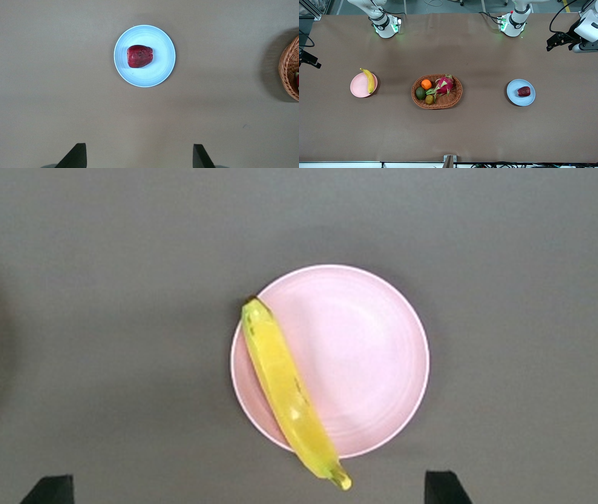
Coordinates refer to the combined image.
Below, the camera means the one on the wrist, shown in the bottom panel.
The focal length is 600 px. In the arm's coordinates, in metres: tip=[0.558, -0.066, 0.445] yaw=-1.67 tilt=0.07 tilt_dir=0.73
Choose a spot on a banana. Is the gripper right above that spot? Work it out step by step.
Banana: at (295, 397)
Where the gripper would land: (296, 296)
Offset right in the image ≈ -0.002 m
Offset up in the image ≈ -0.094 m
Image right, in the arm's axes = (cos(yaw), sin(yaw)) = (cos(-1.67), sin(-1.67)) = (-0.099, -0.995)
Image up, in the arm's axes = (-sin(yaw), cos(yaw)) = (0.995, -0.099)
Move = offset right × image right + offset up × image up = -0.002 × (-0.099, -0.995) + (-0.094) × (0.995, -0.099) = (-0.093, 0.011) m
Goal = tip + move = (0.558, -0.066) + (-0.093, 0.011) = (0.465, -0.055) m
Length of the move = √((-0.093)² + 0.011²) = 0.094 m
Lined up (within 0.02 m)? 0.094 ≥ 0.02, so no
